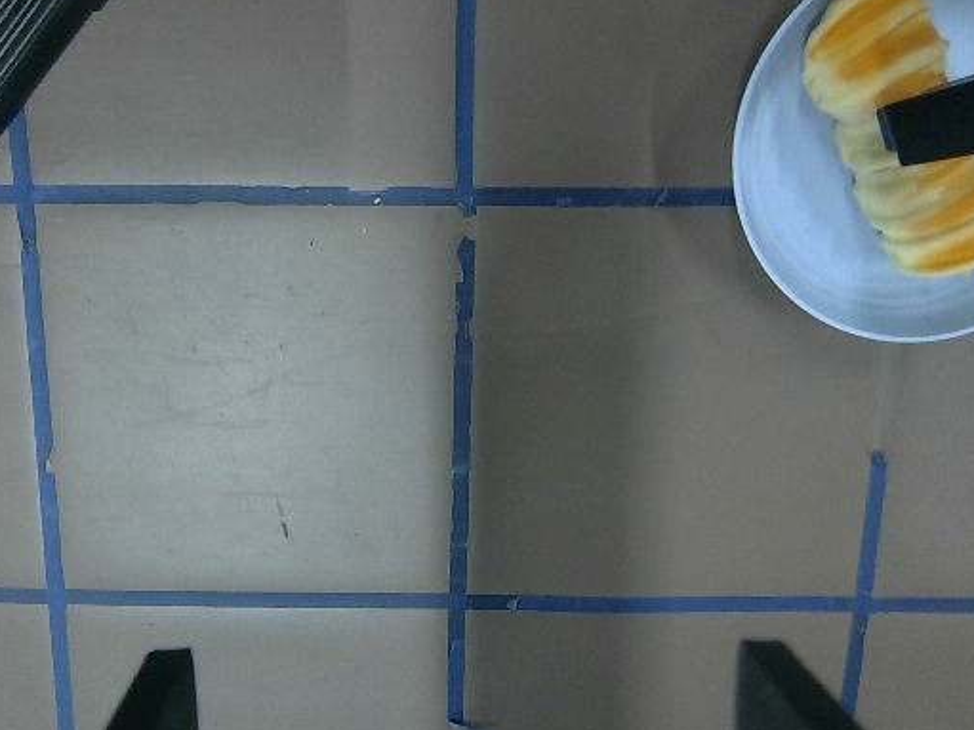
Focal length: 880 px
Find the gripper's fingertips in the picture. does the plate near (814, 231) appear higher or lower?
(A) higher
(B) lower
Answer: (A) higher
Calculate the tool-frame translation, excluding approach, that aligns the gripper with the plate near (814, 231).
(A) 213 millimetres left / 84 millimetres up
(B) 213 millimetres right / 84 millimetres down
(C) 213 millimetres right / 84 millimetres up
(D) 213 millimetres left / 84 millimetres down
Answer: (C) 213 millimetres right / 84 millimetres up
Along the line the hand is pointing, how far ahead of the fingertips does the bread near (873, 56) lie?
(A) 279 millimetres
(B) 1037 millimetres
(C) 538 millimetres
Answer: (A) 279 millimetres
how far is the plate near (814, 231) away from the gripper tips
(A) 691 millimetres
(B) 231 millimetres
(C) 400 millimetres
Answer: (C) 400 millimetres
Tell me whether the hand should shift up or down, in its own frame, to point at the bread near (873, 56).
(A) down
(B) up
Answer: (B) up
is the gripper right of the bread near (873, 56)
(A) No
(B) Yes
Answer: (A) No
